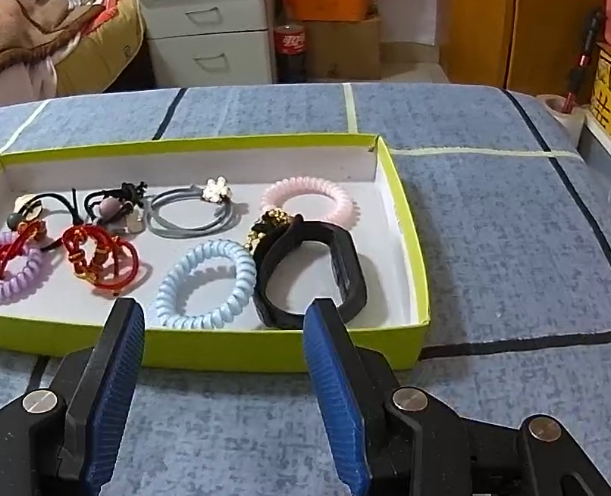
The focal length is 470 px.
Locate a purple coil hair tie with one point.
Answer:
(8, 270)

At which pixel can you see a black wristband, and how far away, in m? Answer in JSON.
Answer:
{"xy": [311, 285], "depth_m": 0.237}

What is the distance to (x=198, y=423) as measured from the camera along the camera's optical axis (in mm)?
181

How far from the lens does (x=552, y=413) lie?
0.583 ft

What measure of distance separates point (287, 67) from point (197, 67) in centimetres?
31.8

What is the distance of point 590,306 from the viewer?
218 mm

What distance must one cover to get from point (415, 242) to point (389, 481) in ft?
0.502

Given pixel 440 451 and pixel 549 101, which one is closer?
pixel 440 451

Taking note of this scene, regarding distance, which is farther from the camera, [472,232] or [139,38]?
[139,38]

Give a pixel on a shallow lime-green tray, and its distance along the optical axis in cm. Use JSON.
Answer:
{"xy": [406, 217], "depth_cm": 23.1}

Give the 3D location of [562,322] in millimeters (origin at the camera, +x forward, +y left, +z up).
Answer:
(212, -133, -41)

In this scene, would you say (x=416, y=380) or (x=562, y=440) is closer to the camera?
(x=562, y=440)

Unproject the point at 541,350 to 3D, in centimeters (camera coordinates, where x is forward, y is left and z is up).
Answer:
(20.1, -11.5, -5.1)

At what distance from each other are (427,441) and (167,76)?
1486mm

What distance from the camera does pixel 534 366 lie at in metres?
0.196

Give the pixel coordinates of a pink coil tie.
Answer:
[308,202]

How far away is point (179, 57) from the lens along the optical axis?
4.342 ft

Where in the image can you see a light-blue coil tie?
(205,285)

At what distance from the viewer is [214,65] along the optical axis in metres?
1.347

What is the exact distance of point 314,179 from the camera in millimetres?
290

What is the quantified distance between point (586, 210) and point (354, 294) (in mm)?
183

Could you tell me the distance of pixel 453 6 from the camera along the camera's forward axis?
132.7 centimetres
